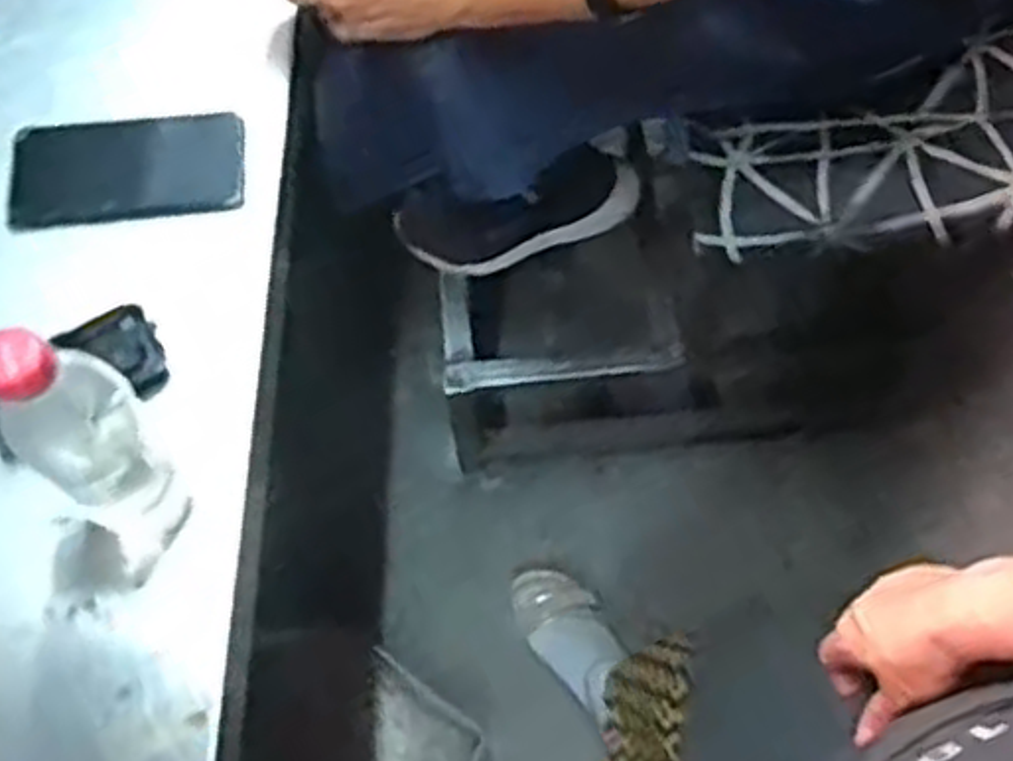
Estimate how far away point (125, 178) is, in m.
0.864
